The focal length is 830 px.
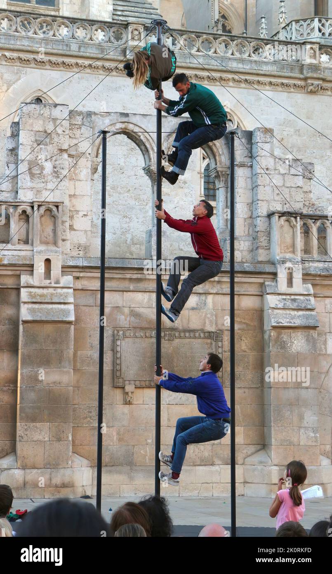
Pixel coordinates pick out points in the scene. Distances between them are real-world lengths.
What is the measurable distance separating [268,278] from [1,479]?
541 cm

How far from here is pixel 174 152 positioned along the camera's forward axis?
8.27 m

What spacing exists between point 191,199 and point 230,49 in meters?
6.74

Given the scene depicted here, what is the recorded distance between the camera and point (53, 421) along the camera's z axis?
490 inches

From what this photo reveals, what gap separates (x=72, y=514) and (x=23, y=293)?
10.3 m

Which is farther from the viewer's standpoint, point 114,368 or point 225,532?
point 114,368

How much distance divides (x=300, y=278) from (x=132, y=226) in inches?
344

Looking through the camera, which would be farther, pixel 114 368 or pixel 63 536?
pixel 114 368

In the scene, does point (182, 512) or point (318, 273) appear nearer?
point (182, 512)

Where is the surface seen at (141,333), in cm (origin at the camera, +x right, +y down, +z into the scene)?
(-40, 75, 1327)

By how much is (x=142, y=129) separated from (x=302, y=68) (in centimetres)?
1080

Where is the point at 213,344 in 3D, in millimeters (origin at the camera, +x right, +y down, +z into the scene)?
(778, 944, 13562)

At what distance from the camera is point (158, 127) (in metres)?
8.10

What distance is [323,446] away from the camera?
14.0 metres

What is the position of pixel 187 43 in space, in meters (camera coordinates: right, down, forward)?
(0.60, -6.67, 22.69)

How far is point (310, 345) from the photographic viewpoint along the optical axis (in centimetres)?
1367

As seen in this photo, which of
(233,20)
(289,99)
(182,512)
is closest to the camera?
(182,512)

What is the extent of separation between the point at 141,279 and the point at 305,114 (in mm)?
11840

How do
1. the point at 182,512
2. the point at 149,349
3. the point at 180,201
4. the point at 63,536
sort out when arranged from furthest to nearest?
the point at 180,201
the point at 149,349
the point at 182,512
the point at 63,536

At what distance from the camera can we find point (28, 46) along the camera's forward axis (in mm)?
21047

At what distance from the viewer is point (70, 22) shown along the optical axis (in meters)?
21.7

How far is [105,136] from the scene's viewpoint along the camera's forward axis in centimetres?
930

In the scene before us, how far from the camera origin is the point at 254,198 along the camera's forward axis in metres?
14.3
